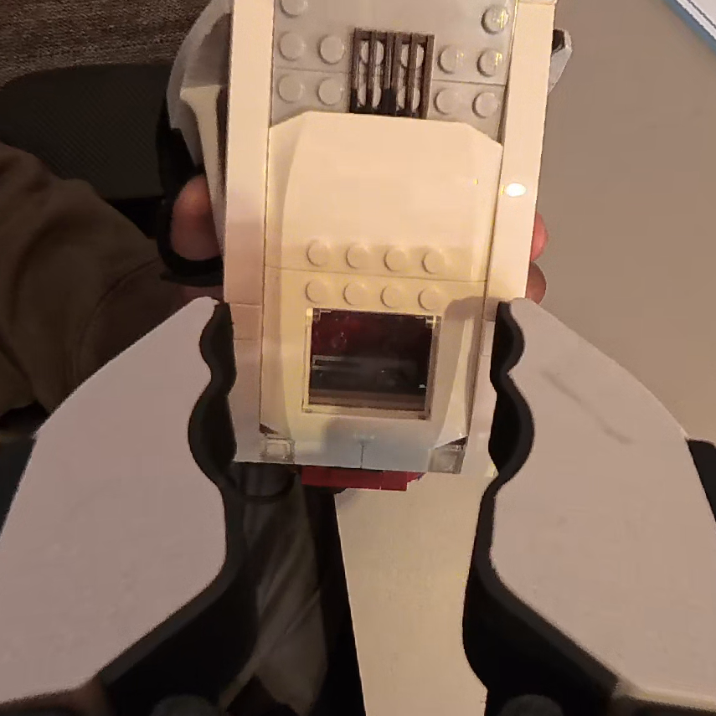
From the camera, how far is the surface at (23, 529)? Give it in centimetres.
about 7.9 centimeters

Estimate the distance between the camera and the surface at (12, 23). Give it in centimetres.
about 129.3 centimeters

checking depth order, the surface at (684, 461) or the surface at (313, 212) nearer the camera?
the surface at (684, 461)

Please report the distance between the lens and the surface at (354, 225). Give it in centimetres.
about 13.8 centimeters

